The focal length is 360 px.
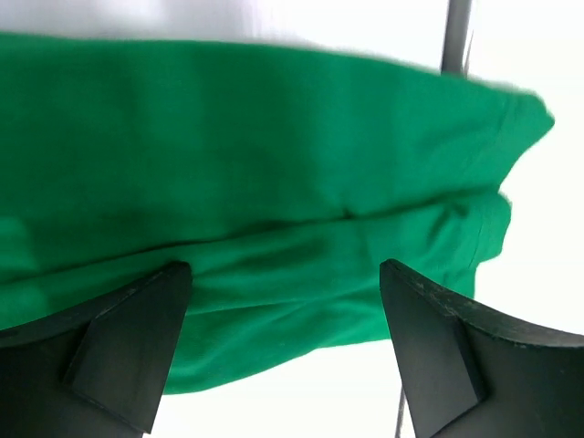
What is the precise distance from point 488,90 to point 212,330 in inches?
6.20

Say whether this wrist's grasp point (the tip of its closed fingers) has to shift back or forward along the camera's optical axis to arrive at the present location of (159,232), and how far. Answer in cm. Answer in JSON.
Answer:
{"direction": "back", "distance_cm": 2.3}

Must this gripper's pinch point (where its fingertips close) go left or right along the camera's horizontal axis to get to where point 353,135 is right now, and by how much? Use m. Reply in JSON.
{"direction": "right", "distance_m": 0.028}

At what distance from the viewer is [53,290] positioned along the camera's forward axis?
0.119 metres

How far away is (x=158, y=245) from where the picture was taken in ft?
0.423

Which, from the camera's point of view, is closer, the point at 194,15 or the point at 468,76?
the point at 194,15

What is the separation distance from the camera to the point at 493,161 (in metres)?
0.173

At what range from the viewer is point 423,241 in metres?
0.171

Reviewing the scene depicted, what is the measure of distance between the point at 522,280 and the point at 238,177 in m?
0.219

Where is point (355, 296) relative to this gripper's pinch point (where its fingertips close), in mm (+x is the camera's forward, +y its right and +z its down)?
(26, 36, 19)

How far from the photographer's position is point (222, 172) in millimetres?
126

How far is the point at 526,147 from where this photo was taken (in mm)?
178

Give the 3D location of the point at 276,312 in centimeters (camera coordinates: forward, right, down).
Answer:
(16.2, -0.8, 4.0)

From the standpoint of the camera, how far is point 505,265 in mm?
227

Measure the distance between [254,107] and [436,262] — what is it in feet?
0.400

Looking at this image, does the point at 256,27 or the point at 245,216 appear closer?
the point at 256,27

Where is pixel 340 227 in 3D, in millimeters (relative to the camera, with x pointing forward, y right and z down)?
(151, 20, 1)

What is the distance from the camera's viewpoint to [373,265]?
16.4 centimetres

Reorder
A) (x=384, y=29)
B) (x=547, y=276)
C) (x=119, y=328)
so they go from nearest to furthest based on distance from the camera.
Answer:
(x=119, y=328), (x=384, y=29), (x=547, y=276)

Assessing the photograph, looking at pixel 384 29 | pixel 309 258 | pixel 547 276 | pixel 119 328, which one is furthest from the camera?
pixel 547 276

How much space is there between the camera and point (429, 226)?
169 mm

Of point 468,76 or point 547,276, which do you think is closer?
point 468,76

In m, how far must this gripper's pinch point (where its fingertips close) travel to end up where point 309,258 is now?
0.012

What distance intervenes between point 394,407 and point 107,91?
11.34 inches

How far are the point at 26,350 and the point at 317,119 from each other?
105 mm

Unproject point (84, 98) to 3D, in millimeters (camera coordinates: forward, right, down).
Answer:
(103, -61, -37)

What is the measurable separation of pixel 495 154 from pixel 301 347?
13.4cm
